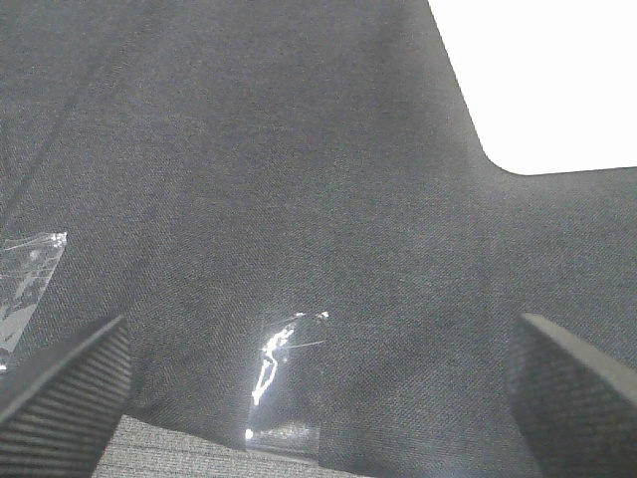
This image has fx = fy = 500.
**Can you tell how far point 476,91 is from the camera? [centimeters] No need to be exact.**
47 cm or so.

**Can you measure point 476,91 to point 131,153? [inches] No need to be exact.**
About 13 in apart.

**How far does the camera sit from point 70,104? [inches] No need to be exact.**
About 18 in.

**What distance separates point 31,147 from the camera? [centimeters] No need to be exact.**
It's about 43 cm away.

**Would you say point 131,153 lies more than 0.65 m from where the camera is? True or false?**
false

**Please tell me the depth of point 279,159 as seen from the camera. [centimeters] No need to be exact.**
It's 43 cm away.

